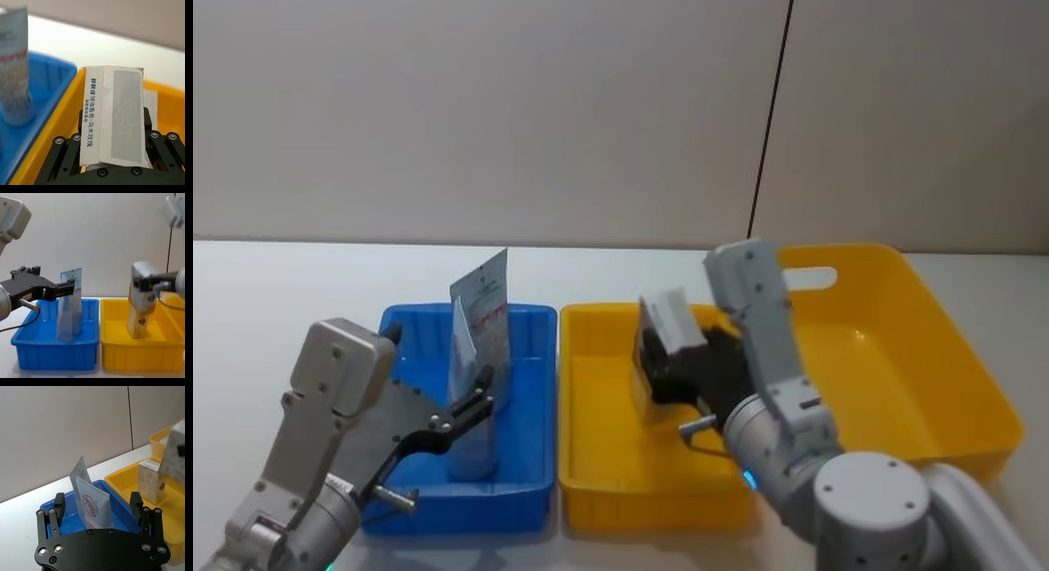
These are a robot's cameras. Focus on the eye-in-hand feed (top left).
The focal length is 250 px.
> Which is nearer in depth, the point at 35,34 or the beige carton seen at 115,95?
beige carton seen at 115,95
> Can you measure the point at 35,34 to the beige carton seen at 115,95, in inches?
17.9
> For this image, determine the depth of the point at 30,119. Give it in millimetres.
368
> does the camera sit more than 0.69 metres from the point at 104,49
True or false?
false
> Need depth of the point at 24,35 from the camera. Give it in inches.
10.9
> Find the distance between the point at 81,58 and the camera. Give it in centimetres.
49.7
